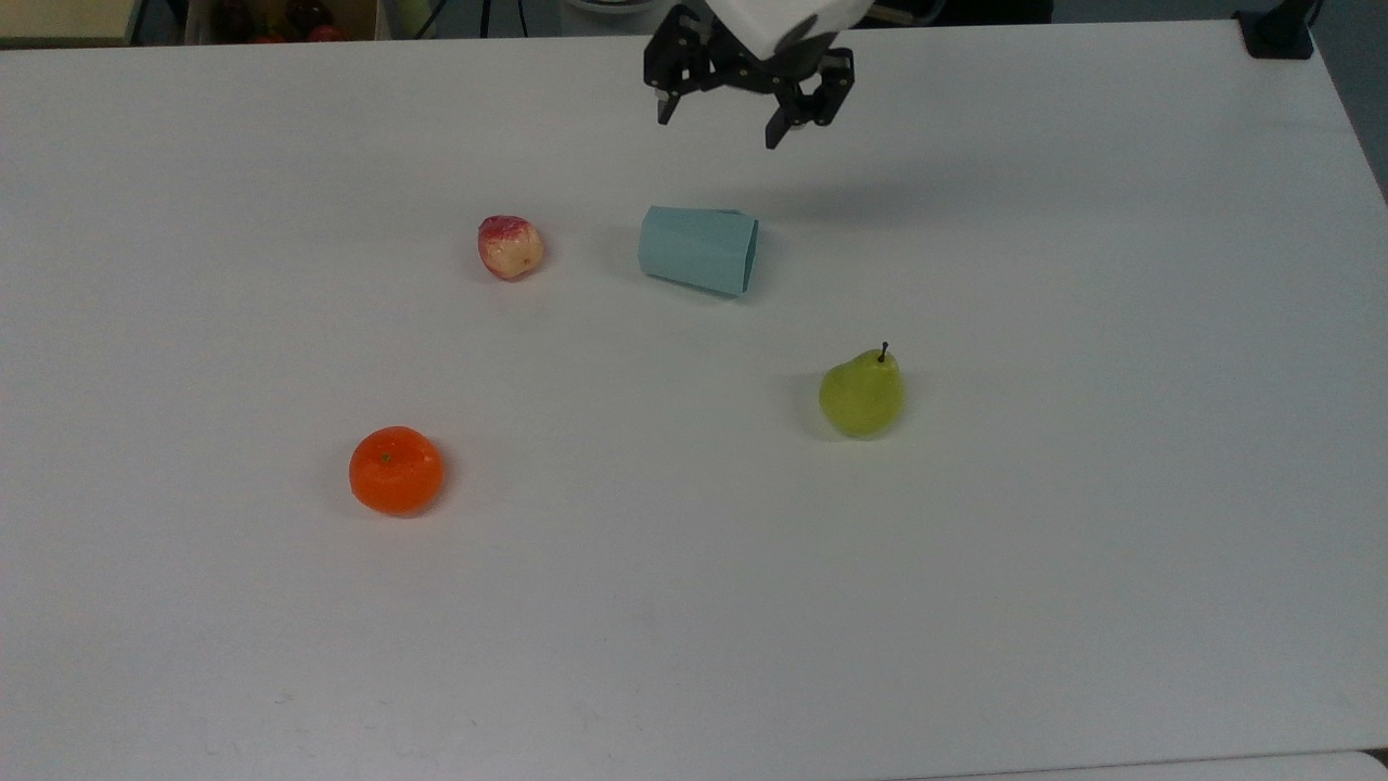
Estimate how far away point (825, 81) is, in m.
0.72
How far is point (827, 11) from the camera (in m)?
0.59
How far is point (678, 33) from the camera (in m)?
0.67
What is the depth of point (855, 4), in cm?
59.9
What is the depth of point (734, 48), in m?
0.67
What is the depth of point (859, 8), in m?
0.61
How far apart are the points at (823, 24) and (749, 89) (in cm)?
12.8
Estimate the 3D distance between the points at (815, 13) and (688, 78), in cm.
15.3
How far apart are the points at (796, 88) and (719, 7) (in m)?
0.17
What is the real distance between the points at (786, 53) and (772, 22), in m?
0.07
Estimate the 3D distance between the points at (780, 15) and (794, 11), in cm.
0.9
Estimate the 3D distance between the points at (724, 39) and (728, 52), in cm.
1.1
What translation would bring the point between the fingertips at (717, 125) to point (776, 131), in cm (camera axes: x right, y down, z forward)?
4.8, 0.7, -0.6
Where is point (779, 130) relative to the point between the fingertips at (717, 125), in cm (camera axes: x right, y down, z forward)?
4.9, 0.8, -1.3
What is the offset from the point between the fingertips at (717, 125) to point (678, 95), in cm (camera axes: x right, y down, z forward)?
-3.1, -0.9, -4.9
